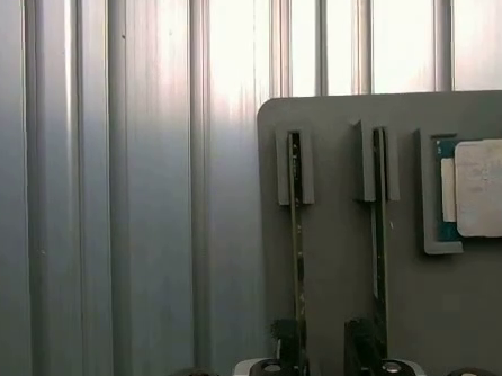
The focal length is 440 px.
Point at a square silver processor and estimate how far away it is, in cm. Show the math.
Location: (499, 177)
Opposite edges: (493, 140), (497, 237)
Size in pixels = sqrt((497 - 493)^2 + (237 - 140)^2) = 97 px
True size ≈ 4.3 cm
Depth = focal length * true size / size in pixels = 440 * 4.3 / 97 = 19.5 cm
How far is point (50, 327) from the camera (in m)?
0.212
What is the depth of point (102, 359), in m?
0.213
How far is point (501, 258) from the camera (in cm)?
21.0
